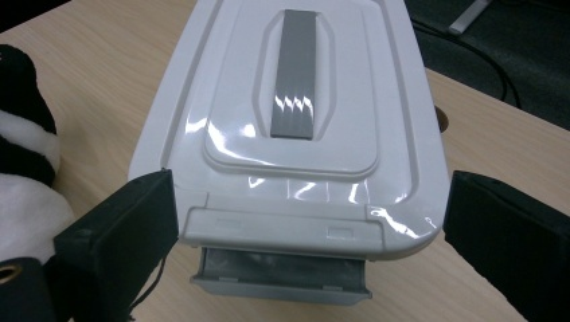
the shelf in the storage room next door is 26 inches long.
Prompt: depth check: point 308,197 beyond the grey strip located at 293,81?
Response: no

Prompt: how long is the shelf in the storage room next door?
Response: the shelf is 26 inches long.

Prompt: What depth does the camera see the white lid located at 296,126 at, in cm? Roughly is fine. Digits only.
Response: 17

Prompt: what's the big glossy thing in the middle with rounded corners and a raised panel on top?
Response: a lidded plastic container

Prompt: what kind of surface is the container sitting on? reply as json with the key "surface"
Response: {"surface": "light wooden table"}

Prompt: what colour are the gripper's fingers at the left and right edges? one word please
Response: black

Prompt: For the grey latch located at 282,275 and point 151,193, whose distance to the camera is larger?
Response: grey latch located at 282,275

